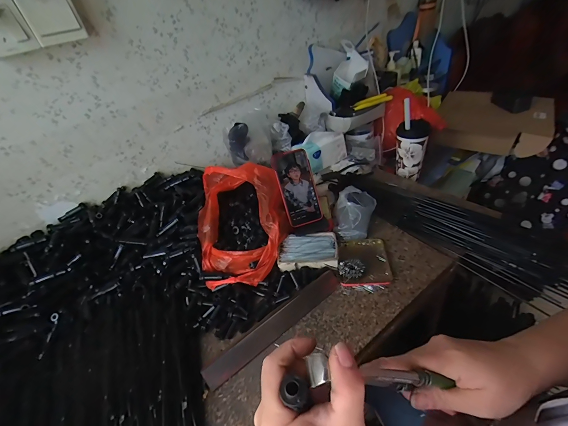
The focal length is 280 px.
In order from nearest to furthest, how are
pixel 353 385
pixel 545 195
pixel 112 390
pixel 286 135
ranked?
pixel 353 385
pixel 112 390
pixel 286 135
pixel 545 195

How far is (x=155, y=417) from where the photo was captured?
0.395m

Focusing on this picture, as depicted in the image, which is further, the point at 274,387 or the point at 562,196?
the point at 562,196

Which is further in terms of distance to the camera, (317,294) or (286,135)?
(286,135)

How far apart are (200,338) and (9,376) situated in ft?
0.990

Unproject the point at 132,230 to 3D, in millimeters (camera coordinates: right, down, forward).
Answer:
(-363, 42, 662)

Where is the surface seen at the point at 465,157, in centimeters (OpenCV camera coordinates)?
(71.0, -21.6, 108.0)

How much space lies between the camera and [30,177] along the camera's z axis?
2.070 feet

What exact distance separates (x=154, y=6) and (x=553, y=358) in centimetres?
88.5

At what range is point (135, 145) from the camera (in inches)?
28.75

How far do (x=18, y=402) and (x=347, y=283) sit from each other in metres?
0.558

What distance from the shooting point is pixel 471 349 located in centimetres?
24.2

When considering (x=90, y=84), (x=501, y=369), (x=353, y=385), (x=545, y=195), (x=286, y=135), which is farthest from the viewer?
(x=545, y=195)

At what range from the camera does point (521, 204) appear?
1134 millimetres

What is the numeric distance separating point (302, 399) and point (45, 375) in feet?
1.608

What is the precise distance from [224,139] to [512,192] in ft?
3.873

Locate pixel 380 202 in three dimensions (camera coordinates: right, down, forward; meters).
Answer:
(0.236, -0.025, 0.677)

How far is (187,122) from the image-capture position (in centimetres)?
77.8

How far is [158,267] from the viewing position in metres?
0.595

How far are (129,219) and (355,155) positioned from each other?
2.187 ft

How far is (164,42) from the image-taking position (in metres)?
0.670

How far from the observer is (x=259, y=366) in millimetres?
452

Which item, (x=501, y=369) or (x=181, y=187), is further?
(x=181, y=187)
